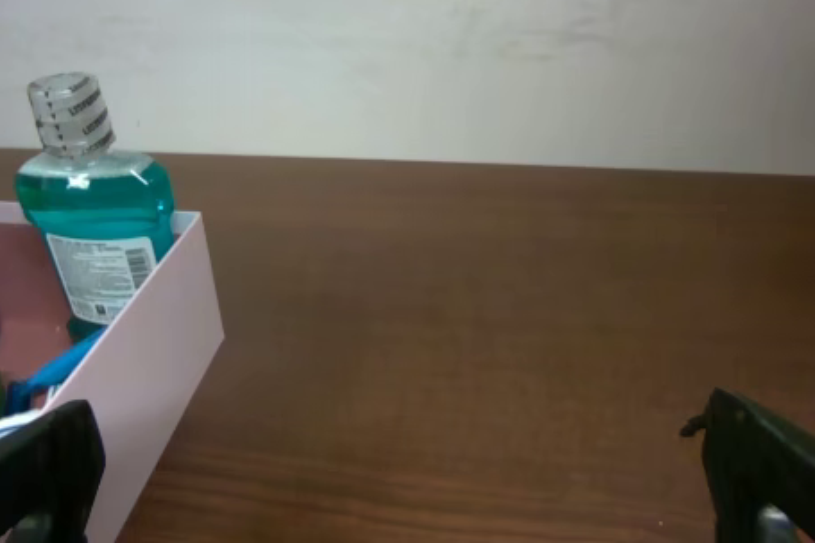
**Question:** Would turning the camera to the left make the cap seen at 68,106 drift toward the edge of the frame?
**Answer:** no

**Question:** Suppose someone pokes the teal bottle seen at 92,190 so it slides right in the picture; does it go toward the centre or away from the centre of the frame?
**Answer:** toward the centre

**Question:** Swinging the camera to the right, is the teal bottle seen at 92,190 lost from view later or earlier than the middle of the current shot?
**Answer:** earlier

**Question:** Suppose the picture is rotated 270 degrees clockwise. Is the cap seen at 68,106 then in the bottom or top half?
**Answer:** bottom

